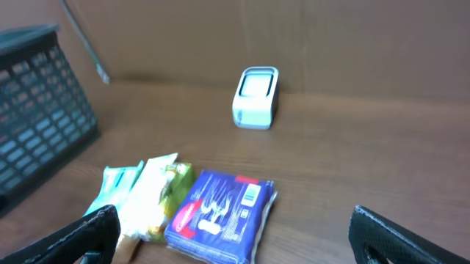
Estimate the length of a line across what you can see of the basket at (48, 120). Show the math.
Actual size ≈ 33.5 cm
Edge pixels: (48, 25), (48, 177)
Apparent size = 177 − 25 = 152 px
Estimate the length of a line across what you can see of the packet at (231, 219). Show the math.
Actual size ≈ 12.2 cm
Edge pixels: (182, 203), (262, 229)
Apparent size = √((262 − 182)² + (229 − 203)²) = 84 px
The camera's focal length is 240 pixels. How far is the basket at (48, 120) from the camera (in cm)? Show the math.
Distance from the camera = focal length × actual size / apparent size = 240 × 33.5 / 152 = 52.9 cm
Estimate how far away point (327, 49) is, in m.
0.531
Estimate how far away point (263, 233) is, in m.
0.353
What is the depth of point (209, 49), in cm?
67.9
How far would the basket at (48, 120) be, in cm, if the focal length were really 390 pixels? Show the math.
Distance from the camera = focal length × actual size / apparent size = 390 × 33.5 / 152 = 86.0 cm
